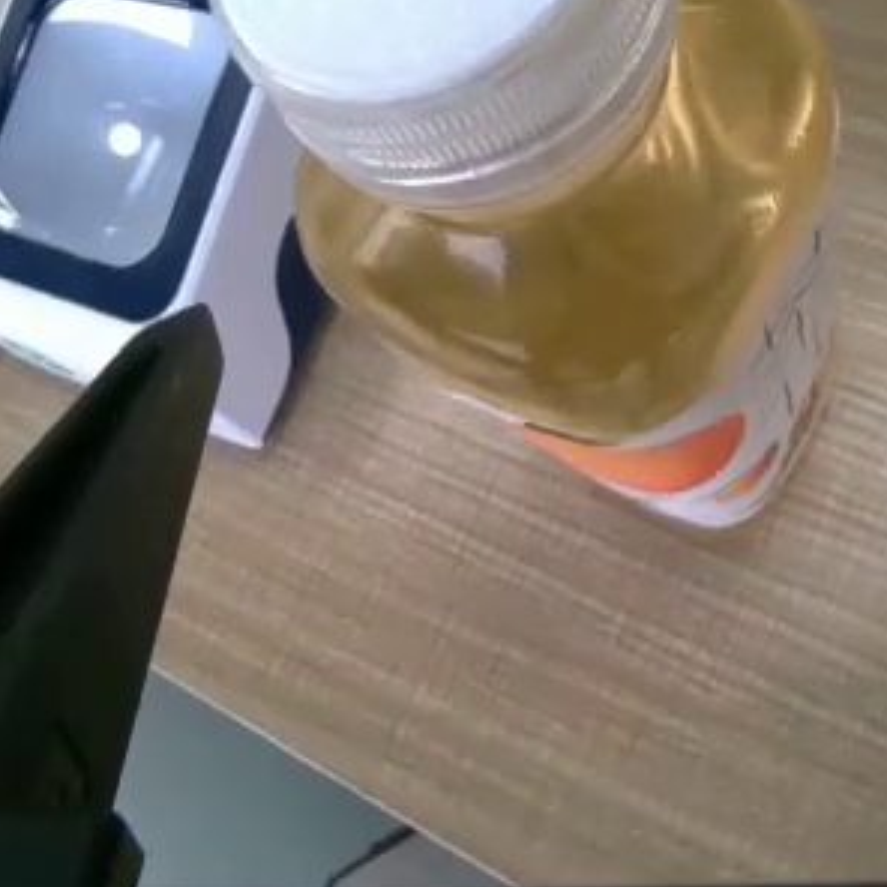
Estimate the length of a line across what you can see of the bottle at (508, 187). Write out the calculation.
Actual span ≈ 6.0 cm
Edges: (301, 187), (825, 187)
Span in pixels = 825 − 301 = 524 px
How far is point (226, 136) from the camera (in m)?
0.23
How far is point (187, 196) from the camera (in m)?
0.23
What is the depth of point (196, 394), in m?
0.11
